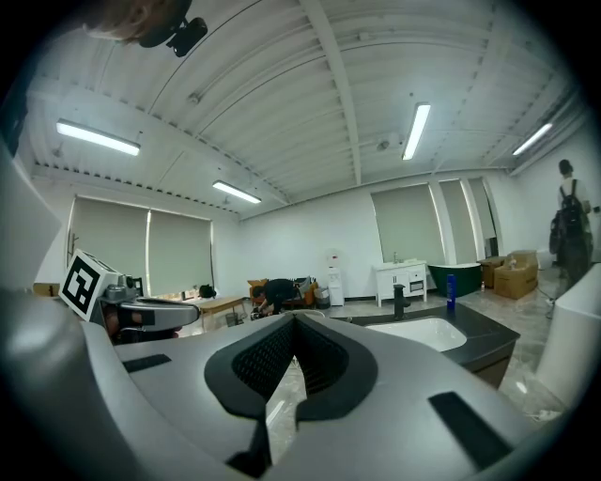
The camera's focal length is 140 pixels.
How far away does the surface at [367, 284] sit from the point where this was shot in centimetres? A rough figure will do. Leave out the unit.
284
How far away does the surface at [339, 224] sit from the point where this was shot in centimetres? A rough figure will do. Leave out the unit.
318
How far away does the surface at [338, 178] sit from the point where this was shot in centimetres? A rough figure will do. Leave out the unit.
289
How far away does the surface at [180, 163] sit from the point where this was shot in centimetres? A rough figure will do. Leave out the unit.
166
